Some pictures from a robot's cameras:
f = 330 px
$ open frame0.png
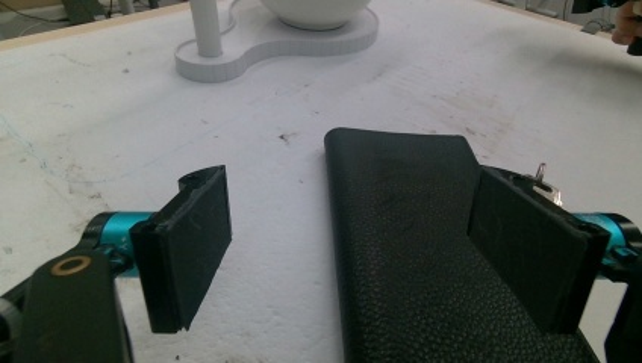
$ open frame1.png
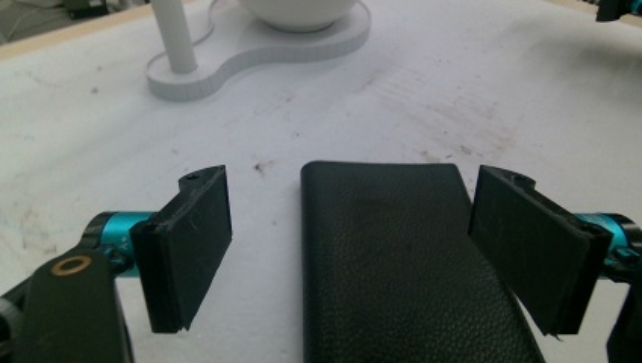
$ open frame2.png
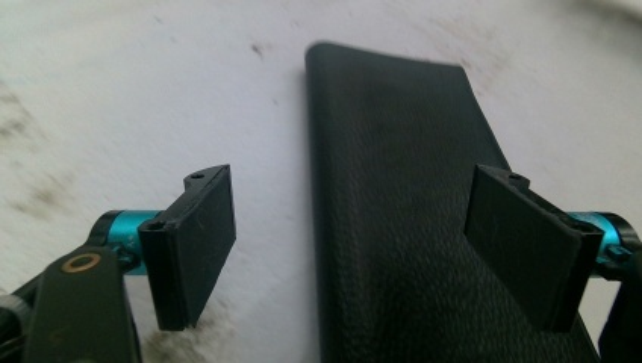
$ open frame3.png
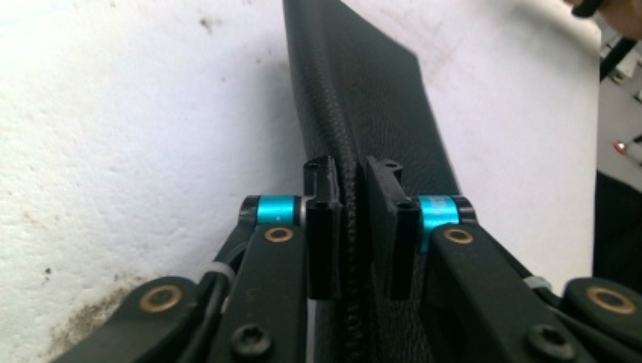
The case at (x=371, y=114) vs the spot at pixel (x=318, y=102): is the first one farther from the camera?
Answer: Yes.
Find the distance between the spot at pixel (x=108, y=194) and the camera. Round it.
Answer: 11cm.
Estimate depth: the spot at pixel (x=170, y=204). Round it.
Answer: 12cm.
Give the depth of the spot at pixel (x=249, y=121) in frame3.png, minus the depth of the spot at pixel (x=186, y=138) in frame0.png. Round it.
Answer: -6cm.
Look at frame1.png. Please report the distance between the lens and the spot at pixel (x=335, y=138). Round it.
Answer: 23cm.
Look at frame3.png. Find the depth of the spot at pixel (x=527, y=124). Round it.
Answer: 25cm.
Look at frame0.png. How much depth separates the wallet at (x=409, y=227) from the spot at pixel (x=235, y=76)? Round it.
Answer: 12cm.
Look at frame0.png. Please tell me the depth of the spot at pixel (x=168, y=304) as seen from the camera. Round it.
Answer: 7cm.
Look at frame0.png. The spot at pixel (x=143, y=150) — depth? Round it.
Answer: 20cm.
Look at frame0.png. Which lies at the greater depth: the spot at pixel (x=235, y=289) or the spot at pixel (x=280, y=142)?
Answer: The spot at pixel (x=280, y=142).
